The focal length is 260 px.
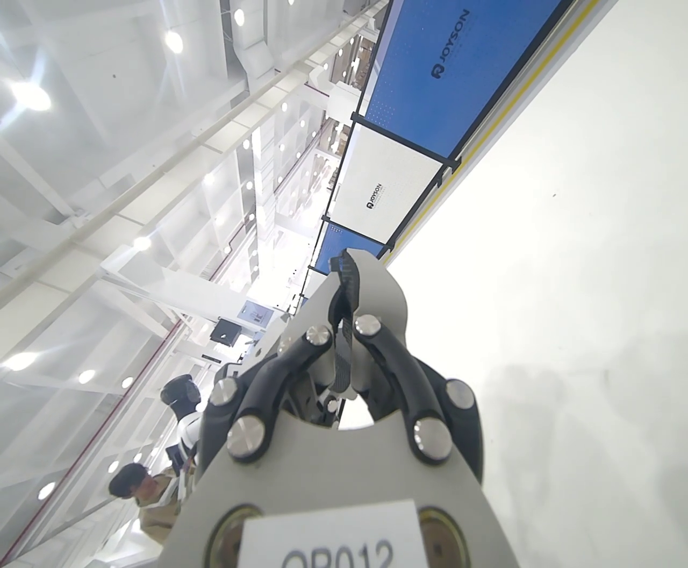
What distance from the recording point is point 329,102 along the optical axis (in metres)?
6.257

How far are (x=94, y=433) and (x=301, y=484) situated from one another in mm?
6638

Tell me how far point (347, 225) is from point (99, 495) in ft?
21.848

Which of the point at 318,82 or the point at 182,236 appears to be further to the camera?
the point at 318,82

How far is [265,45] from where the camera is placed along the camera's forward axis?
194.29 inches

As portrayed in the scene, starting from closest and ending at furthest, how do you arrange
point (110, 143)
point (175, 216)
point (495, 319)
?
1. point (495, 319)
2. point (110, 143)
3. point (175, 216)

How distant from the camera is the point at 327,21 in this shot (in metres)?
6.053

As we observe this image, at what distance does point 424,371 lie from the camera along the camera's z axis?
82 millimetres

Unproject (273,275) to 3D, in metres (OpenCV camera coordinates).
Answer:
(-2.007, 0.079, 6.518)

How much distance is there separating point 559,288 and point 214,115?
617.8 centimetres

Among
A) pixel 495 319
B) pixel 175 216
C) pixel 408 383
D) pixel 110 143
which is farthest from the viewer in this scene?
pixel 175 216

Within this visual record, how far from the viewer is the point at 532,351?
0.659 ft

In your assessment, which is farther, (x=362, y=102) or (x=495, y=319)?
(x=362, y=102)

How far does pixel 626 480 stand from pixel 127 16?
5.190m

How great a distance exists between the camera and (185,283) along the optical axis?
421.4 cm

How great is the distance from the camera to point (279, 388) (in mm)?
75

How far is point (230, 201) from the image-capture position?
226.24 inches

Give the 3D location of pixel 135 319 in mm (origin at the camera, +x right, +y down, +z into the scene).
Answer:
(-3974, 888, 4425)

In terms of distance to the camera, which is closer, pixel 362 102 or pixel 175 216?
pixel 362 102

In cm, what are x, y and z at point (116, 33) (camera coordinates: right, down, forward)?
(-287.7, -293.6, 288.6)

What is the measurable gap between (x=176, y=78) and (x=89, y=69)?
1.224m

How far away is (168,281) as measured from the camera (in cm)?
415.2

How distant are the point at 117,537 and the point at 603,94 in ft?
24.292
